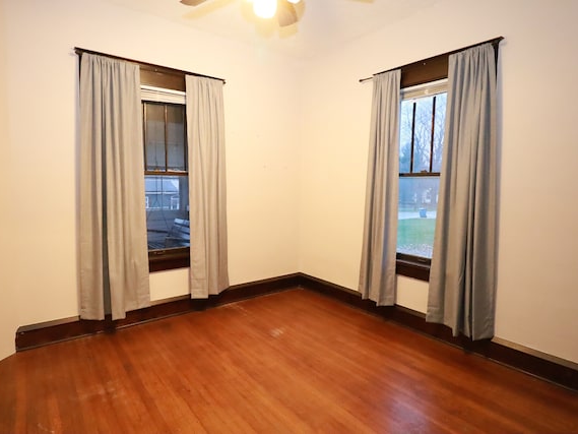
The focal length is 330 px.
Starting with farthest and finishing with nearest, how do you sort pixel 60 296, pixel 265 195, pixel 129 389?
pixel 265 195 → pixel 60 296 → pixel 129 389

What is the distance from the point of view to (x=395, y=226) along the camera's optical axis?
10.8ft

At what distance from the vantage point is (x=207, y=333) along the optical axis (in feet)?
10.1

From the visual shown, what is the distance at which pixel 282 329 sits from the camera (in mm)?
3207

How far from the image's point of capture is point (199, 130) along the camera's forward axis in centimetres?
341

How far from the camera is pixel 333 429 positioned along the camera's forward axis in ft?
6.21

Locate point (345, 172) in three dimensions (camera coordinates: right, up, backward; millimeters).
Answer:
(672, 532, -3886)

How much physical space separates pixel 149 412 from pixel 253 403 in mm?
642

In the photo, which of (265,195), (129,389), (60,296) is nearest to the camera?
(129,389)

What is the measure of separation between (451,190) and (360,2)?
183 centimetres

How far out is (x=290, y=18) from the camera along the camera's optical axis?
2651mm

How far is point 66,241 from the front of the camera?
281 cm

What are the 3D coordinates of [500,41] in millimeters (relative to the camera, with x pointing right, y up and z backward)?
(1621, 1351, -2549)

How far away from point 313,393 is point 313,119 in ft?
10.6

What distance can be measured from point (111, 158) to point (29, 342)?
1695 millimetres

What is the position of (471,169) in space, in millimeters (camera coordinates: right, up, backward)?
(1453, 381, -2633)

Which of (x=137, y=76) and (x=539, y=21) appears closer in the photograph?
(x=539, y=21)

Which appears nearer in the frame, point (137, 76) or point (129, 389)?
point (129, 389)

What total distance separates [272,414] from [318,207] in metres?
2.69

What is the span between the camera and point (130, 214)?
301 cm

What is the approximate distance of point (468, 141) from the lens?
2659 mm

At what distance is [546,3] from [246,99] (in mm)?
2782

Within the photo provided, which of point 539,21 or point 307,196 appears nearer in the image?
point 539,21
